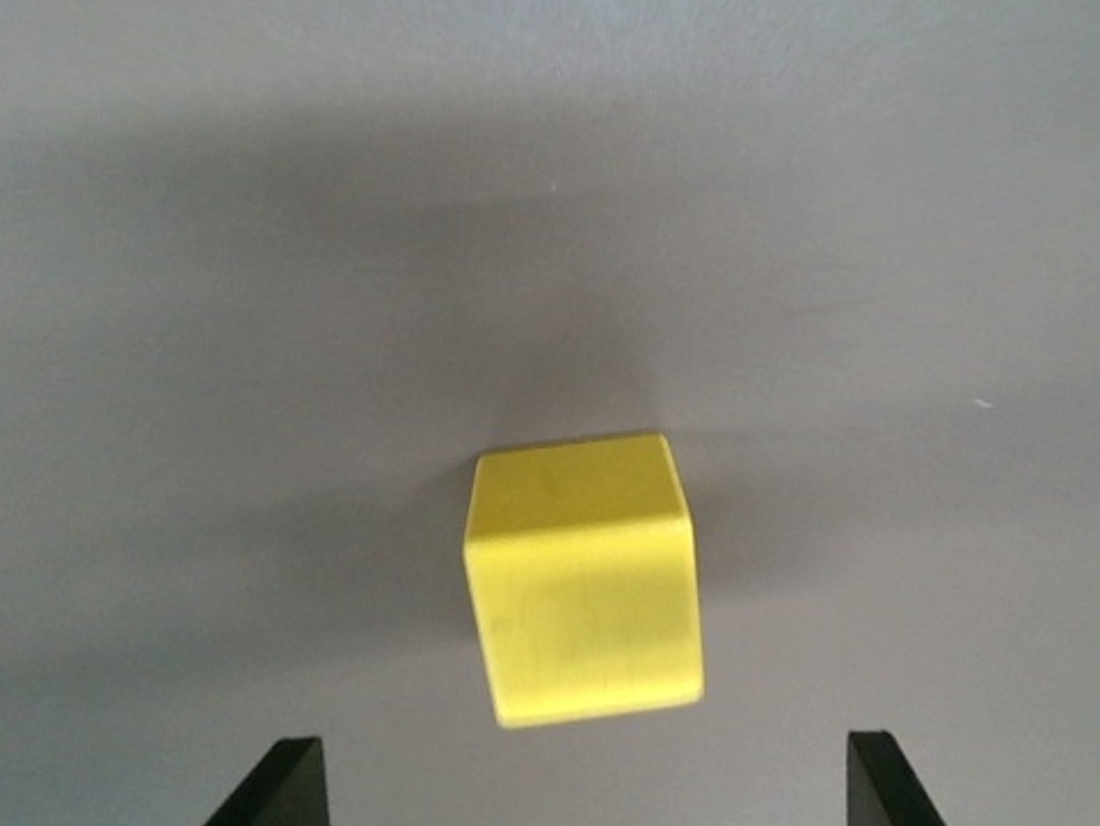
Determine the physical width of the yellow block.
approximately 1.9 inches
